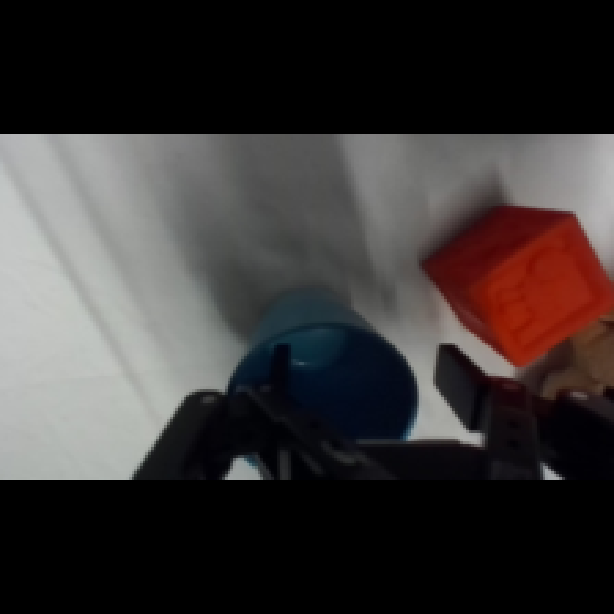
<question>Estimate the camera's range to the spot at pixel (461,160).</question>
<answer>I'd say 17.7 cm.</answer>
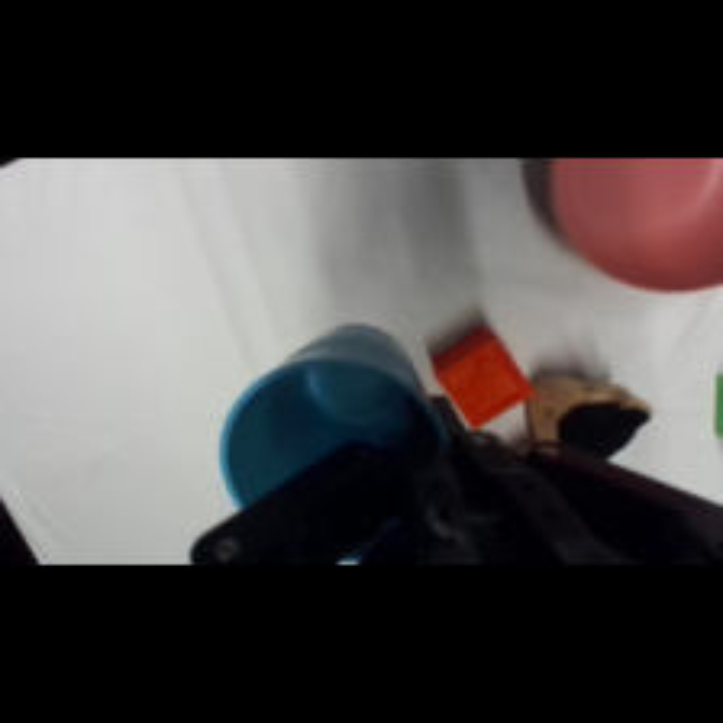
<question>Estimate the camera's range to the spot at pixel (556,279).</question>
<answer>I'd say 32.1 cm.</answer>
